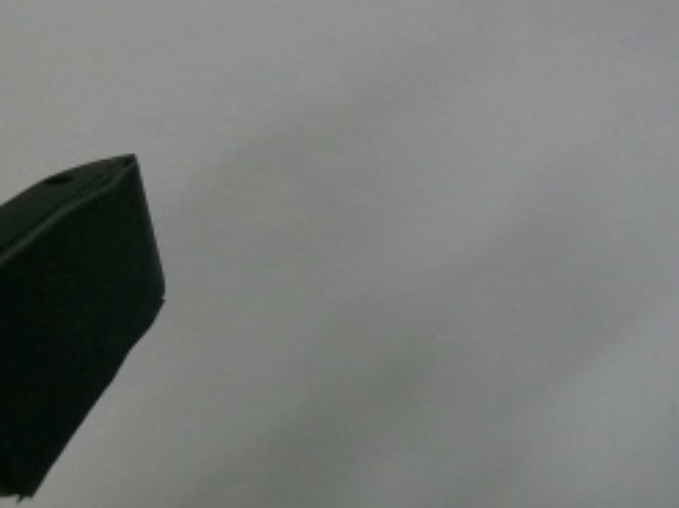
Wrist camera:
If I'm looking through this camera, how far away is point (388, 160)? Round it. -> 0.18 meters
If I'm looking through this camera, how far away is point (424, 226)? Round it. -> 0.17 meters
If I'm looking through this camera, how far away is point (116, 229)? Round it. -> 0.08 meters
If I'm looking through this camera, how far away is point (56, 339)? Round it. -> 0.07 meters
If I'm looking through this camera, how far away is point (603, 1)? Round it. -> 0.20 meters
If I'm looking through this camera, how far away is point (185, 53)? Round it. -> 0.21 meters
